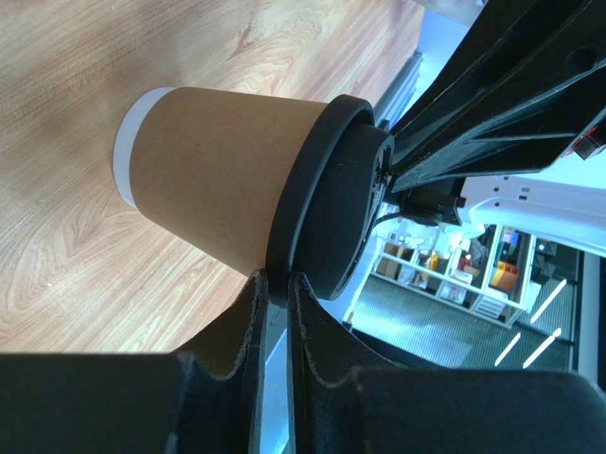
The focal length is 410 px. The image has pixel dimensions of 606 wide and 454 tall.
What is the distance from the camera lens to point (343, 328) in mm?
94

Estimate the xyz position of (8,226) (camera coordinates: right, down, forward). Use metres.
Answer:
(-0.103, 0.000, 0.136)

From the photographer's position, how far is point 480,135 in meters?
0.17

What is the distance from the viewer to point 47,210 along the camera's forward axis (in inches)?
5.86

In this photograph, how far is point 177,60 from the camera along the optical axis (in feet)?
0.61

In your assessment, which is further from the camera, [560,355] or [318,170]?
[560,355]

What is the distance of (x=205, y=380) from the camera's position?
0.04 m

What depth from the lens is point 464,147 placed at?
179mm

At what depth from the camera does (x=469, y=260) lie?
4.48m

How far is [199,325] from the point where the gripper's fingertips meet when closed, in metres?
0.18

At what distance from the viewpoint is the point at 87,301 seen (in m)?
0.18

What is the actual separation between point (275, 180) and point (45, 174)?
3.35 inches

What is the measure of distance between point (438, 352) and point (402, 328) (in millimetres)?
431

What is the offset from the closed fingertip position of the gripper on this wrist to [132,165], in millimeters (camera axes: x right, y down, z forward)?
(-61, -46, 17)

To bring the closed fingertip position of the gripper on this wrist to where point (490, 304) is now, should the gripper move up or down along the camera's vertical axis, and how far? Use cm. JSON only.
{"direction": "down", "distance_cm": 77.8}

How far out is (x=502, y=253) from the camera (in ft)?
14.52

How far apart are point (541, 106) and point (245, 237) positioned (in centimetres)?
13.5

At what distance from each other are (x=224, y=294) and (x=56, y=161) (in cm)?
19.7

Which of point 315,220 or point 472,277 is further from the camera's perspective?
point 472,277

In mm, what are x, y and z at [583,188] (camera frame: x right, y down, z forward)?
(301, -41, 456)

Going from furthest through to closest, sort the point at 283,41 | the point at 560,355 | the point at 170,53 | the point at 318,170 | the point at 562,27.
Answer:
1. the point at 560,355
2. the point at 283,41
3. the point at 170,53
4. the point at 562,27
5. the point at 318,170

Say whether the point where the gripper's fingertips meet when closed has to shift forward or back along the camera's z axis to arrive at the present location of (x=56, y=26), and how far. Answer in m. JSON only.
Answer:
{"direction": "back", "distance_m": 0.019}

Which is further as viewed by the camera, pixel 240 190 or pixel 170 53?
pixel 170 53

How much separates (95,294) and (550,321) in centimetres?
489.7

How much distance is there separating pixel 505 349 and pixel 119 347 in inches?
187.14

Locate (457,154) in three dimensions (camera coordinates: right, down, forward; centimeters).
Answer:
(6.7, -3.2, 18.2)

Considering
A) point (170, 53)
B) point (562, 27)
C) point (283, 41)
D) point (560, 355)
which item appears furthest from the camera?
point (560, 355)
